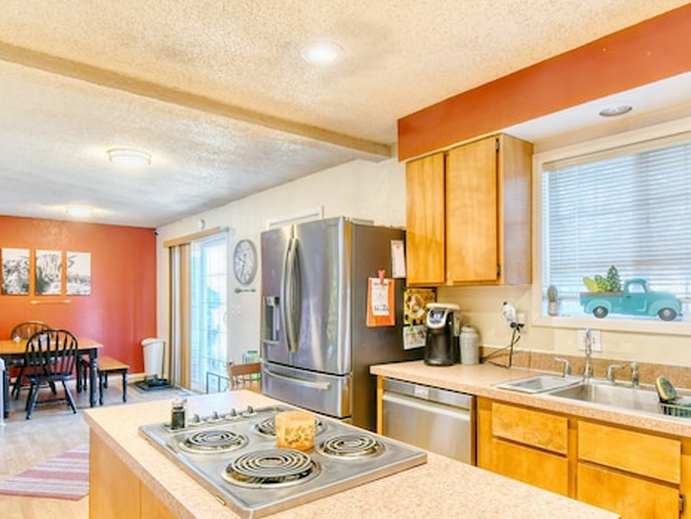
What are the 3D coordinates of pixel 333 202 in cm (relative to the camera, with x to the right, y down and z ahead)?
(-10, -45, 400)

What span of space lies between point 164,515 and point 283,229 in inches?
87.4

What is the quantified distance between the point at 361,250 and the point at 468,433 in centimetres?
114

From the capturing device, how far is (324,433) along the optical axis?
55.2 inches

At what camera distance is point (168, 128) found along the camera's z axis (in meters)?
3.04

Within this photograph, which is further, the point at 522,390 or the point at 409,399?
the point at 409,399

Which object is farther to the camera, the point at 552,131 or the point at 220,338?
the point at 220,338

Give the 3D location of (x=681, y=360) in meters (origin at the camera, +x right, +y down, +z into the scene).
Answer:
(1.47, 0.44, 2.17)

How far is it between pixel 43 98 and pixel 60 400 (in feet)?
13.8

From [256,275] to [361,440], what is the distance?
3635 mm

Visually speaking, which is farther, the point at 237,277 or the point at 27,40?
the point at 237,277

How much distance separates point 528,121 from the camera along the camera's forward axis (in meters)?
2.38

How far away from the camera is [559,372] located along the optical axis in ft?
8.37

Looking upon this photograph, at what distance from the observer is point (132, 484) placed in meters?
1.37

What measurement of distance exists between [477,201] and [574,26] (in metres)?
0.91

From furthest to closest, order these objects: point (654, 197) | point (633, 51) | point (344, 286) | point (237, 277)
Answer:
point (237, 277) > point (344, 286) > point (654, 197) > point (633, 51)

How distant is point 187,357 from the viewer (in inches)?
254

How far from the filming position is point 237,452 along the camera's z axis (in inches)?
48.6

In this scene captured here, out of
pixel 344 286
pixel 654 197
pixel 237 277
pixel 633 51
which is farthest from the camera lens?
pixel 237 277

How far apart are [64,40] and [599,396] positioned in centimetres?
280

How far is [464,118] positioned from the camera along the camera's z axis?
8.69 ft

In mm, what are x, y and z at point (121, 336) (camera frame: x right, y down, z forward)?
(-3174, 1097, 6975)

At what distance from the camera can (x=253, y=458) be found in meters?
1.15
